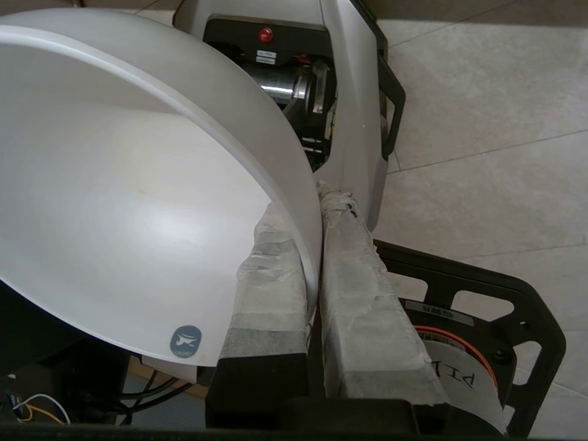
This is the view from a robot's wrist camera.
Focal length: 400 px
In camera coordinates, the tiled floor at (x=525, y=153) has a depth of 102 centimetres.
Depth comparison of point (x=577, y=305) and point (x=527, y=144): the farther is point (x=577, y=305).
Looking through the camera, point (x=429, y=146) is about 109 centimetres away.
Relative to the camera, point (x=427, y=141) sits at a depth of 108 centimetres.
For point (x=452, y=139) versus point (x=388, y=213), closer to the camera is point (x=452, y=139).
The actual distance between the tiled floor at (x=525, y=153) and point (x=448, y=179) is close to 19 centimetres.
